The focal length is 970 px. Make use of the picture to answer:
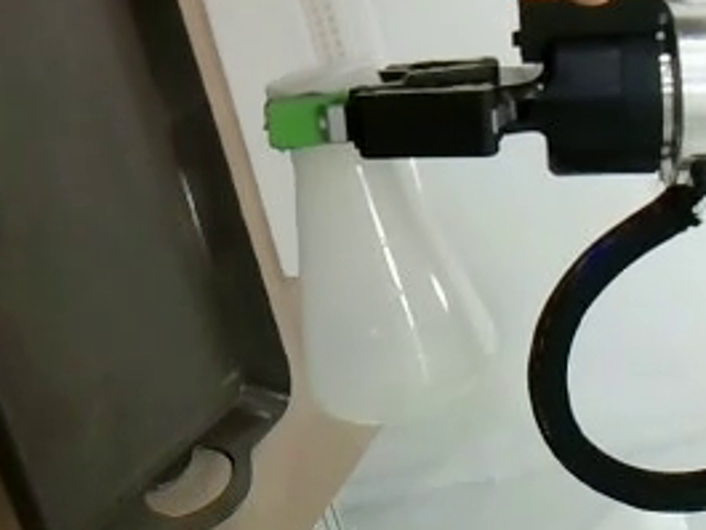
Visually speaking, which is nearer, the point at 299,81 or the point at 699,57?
the point at 699,57

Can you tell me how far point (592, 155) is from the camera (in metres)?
0.428

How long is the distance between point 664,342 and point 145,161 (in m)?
1.338

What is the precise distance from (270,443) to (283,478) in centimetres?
3.0

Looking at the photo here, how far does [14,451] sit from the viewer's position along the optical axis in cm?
38.4

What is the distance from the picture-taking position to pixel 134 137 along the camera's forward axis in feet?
1.893

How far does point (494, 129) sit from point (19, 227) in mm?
227

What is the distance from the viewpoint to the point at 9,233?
440mm

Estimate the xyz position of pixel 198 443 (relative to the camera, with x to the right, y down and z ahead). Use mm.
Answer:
(-91, 104, 558)

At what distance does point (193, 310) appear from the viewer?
593 mm

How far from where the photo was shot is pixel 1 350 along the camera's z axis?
0.416 m

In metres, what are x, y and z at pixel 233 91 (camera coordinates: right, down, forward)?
(-0.091, -0.134, 0.732)

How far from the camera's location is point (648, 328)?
5.608 feet

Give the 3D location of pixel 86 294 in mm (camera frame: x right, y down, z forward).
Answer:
(-138, 13, 489)

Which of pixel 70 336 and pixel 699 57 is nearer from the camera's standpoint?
pixel 699 57

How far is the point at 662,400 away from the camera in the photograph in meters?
1.733

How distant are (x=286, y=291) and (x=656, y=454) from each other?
1.242 meters

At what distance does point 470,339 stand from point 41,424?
21.4 cm

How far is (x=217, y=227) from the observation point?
0.626 metres

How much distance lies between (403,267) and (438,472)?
1.442 meters
